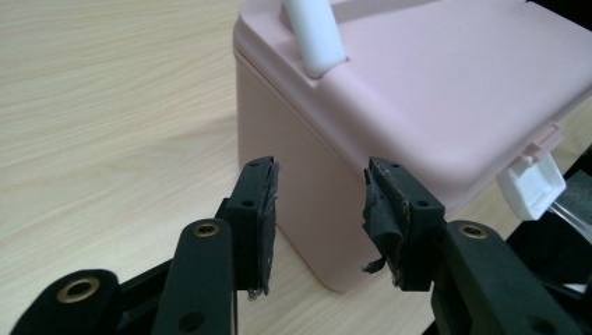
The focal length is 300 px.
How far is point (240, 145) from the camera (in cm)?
23.5
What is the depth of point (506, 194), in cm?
16.3
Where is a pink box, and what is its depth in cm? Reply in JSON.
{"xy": [451, 91], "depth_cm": 13.5}
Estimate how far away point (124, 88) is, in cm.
31.9
